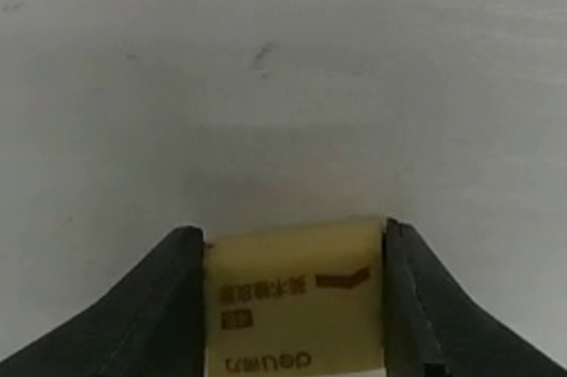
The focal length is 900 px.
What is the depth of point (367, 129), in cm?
14.9
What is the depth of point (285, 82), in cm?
14.7
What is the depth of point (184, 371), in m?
0.123
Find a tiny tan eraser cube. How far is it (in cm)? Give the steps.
Position in the image: (292, 294)
Opposite edges: (288, 228), (301, 376)
Span in the image = √((301 - 288)² + (376 - 228)²) = 149 px
Actual span ≈ 2.4 cm
Depth = focal length · actual span / span in the image = 900 · 2.4 / 149 = 14.5 cm
